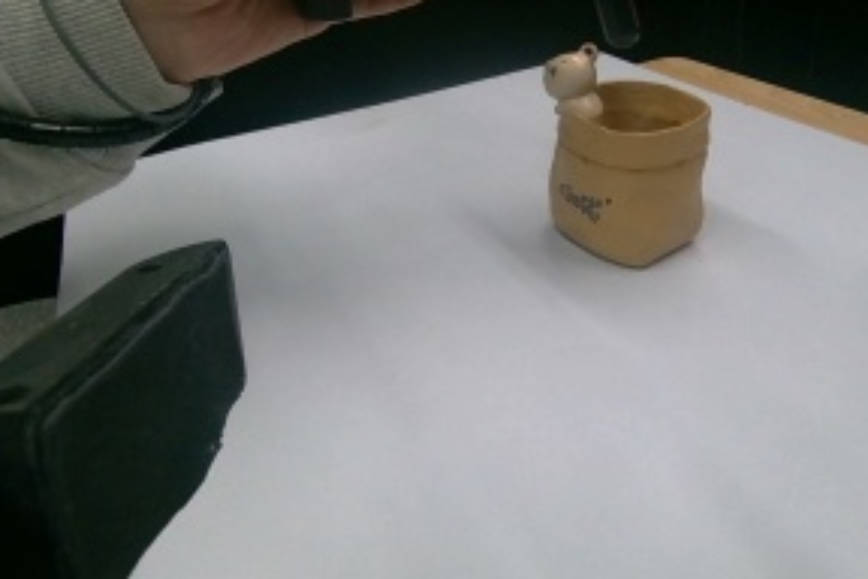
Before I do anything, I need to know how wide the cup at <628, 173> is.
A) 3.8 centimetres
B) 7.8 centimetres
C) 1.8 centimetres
B)
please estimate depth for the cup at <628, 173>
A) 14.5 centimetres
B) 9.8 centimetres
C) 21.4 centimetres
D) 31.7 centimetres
D)
